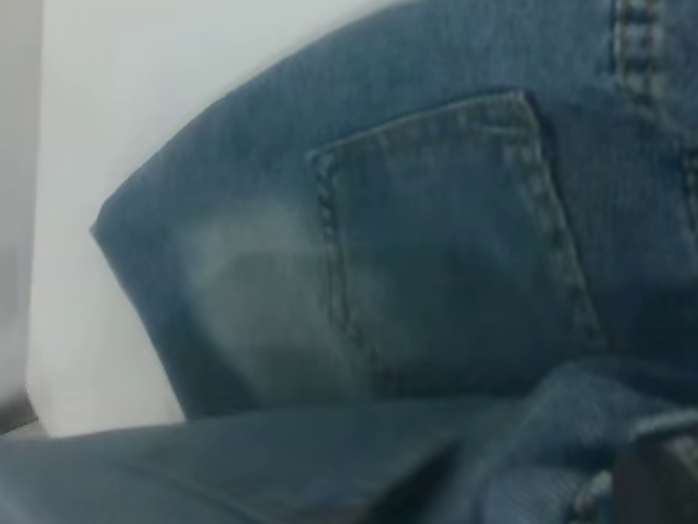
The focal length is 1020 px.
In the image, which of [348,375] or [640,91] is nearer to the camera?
[640,91]

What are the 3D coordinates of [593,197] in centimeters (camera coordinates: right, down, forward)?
(5.5, -1.5, 23.3)

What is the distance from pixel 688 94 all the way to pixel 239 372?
27.2 cm

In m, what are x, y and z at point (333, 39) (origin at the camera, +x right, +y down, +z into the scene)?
(-0.005, -0.063, 0.288)

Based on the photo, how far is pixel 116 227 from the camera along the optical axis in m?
0.47

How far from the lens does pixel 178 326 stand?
46.7 centimetres

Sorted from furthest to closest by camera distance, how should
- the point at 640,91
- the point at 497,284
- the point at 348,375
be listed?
the point at 348,375
the point at 497,284
the point at 640,91

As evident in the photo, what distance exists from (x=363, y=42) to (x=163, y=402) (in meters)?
0.41

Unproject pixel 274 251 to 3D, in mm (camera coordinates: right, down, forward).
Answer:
(-27, -4, 369)

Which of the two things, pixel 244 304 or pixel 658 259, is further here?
pixel 244 304

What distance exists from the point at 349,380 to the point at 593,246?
0.466ft

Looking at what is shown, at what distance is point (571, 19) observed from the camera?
0.705 ft

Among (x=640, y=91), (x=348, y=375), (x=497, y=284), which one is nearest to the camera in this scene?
(x=640, y=91)

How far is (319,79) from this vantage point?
0.30 meters

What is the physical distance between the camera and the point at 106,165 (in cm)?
52.9

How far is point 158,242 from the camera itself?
0.44 meters

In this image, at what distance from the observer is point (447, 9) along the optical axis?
24.4 centimetres

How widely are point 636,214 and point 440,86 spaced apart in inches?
2.42

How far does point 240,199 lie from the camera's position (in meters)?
0.37

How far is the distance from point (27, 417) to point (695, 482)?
103.2cm

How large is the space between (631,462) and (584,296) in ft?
0.42

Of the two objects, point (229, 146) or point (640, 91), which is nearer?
point (640, 91)

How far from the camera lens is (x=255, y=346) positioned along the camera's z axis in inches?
16.26
